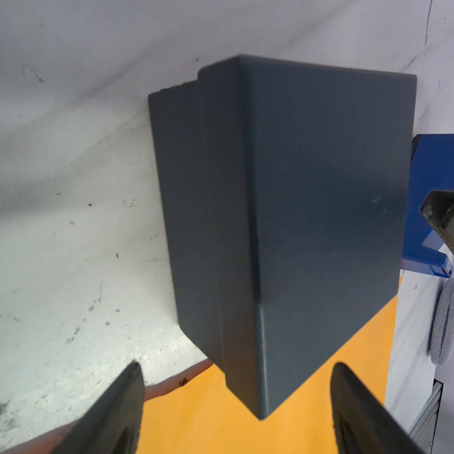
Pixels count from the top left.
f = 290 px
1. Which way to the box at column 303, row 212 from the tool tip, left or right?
Right, judging by the image.
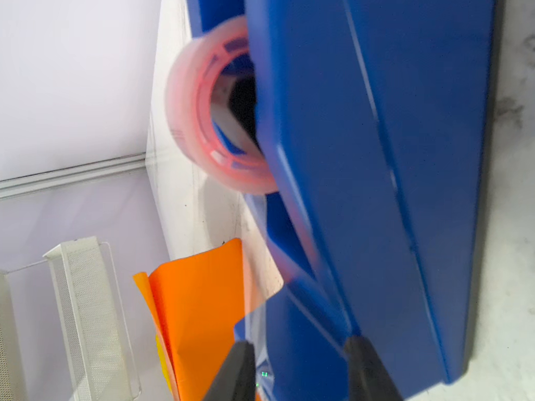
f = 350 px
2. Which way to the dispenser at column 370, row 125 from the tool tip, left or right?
Right, judging by the image.
